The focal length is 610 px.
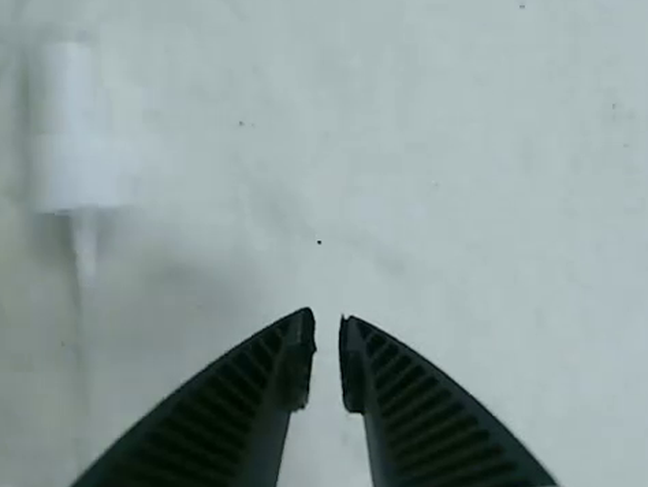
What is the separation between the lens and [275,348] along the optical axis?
0.403ft

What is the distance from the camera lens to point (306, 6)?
0.164 meters

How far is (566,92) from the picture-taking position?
0.170 m

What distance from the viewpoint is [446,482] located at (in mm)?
87

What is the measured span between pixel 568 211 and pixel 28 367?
150 millimetres

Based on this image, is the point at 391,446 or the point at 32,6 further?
the point at 32,6

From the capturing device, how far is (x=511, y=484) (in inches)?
3.34

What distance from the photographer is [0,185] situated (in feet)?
0.527

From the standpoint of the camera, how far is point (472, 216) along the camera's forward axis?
0.553ft

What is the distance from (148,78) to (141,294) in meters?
0.056

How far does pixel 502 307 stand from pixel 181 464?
0.107 metres

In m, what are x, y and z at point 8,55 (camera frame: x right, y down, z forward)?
(-0.079, -0.047, 0.160)

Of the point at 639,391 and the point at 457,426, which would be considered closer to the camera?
the point at 457,426

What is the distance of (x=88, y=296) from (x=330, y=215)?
0.066 metres

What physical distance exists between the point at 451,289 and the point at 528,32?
0.244 feet

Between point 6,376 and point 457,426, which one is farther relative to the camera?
point 6,376

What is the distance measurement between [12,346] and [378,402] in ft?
0.343

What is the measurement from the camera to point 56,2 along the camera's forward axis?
6.29 inches

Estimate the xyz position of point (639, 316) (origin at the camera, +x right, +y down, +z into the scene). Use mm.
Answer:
(90, 21, 174)

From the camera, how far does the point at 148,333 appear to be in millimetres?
164

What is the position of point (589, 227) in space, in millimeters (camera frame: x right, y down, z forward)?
(75, -4, 172)
